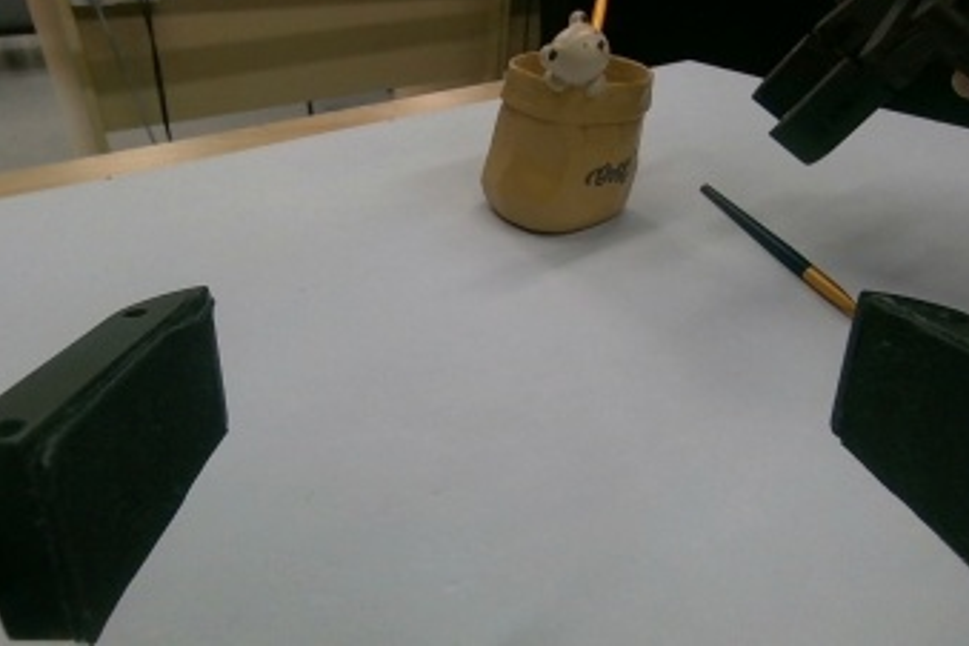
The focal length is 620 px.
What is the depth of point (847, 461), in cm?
20.5
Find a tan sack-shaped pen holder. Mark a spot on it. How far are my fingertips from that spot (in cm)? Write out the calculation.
Where the fingertips would meet: pixel (518, 314), depth ≈ 11.2 cm
Tan sack-shaped pen holder: pixel (558, 178), depth ≈ 30.8 cm
Ahead = object depth − fingertip depth = 30.8 − 11.2 = 19.6 cm
Right of the fingertips ≈ 3.8 cm
Down from the fingertips ≈ -6.4 cm
Straight-line distance = √(ahead² + right² + down²) = √(19.6² + 3.8² + (-6.4)²) = 21.0 cm
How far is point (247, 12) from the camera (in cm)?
147.8
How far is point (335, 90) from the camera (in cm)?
171.1
